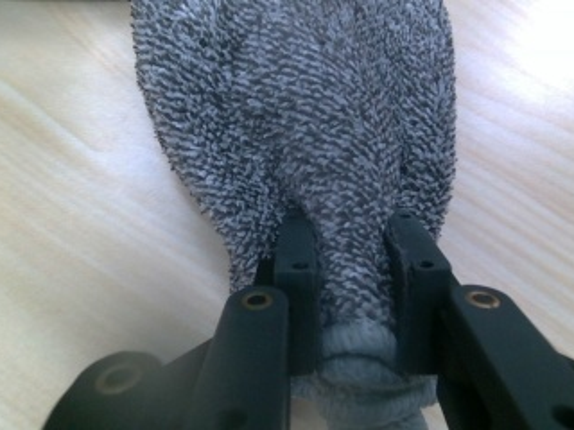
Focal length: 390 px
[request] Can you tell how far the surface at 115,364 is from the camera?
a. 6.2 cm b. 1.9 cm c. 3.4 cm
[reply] a.
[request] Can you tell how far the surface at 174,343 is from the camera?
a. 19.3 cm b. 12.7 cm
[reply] b.
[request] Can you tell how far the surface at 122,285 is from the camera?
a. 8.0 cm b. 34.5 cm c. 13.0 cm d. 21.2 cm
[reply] c.
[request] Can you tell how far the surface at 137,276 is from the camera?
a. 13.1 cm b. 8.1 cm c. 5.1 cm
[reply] a.
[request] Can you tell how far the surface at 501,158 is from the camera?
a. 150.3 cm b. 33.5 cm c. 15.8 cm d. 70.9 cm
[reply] c.
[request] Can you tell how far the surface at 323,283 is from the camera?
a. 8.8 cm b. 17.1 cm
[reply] a.
